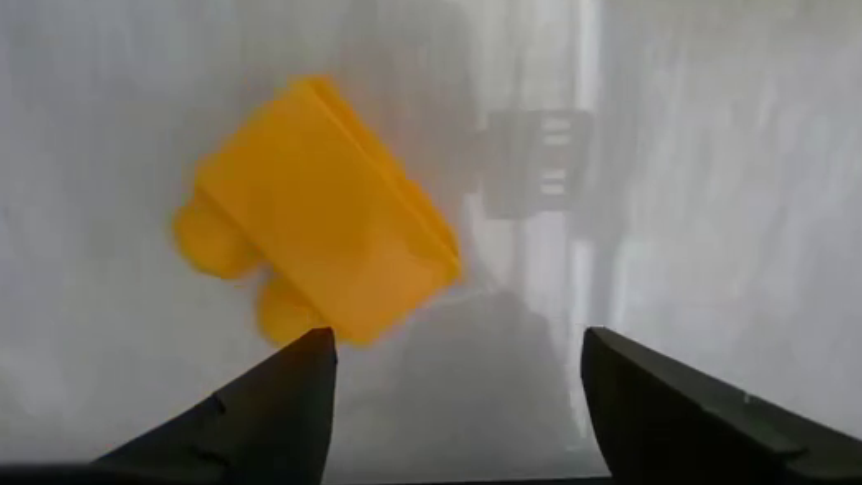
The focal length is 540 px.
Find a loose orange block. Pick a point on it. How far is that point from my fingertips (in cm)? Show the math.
Where the fingertips would meet: at (458, 357), depth ≈ 10.9 cm
Loose orange block: at (320, 259), depth ≈ 14.6 cm
Ahead = object depth - fingertip depth = 14.6 - 10.9 = 3.7 cm
Right of the fingertips ≈ -3.4 cm
Down from the fingertips ≈ -2.0 cm
Total distance = √(ahead² + right² + down²) = √(3.7² + (-3.4)² + (-2.0)²) = 5.4 cm
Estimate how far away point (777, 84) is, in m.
0.155
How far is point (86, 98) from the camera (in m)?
0.163
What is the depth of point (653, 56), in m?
0.154
